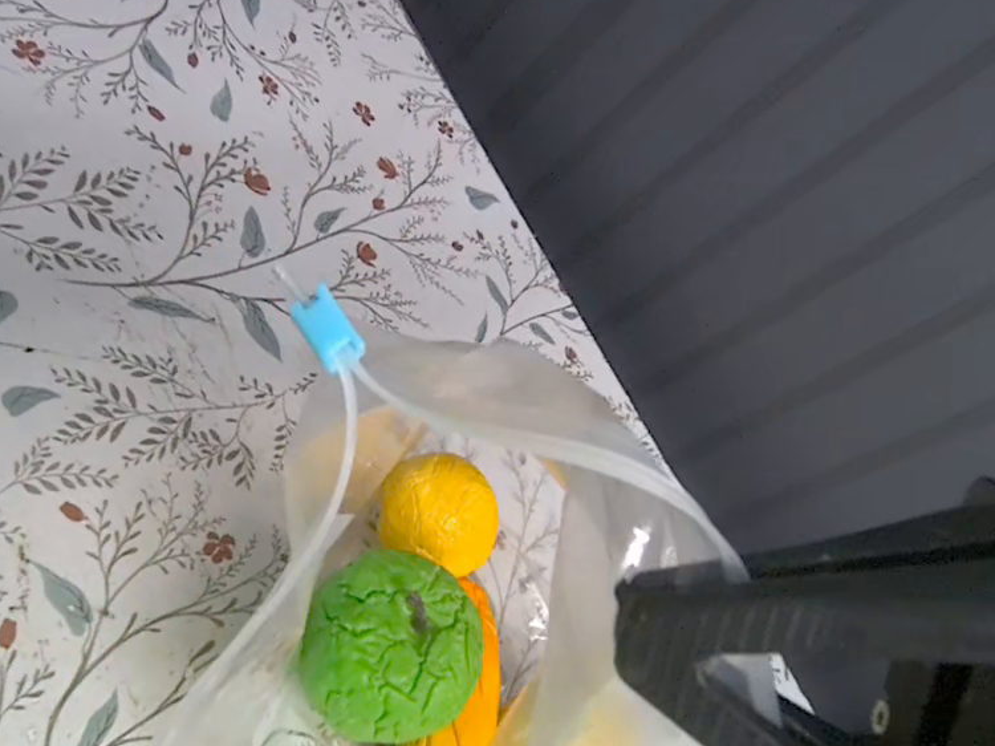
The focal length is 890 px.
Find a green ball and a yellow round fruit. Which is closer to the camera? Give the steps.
Green ball: pixel (388, 664), depth ≈ 33.0 cm
Yellow round fruit: pixel (441, 503), depth ≈ 39.8 cm
Depths: 33.0 < 39.8
Closer to the camera: green ball
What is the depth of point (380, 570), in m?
0.347
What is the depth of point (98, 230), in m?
0.422
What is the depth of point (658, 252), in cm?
66.0
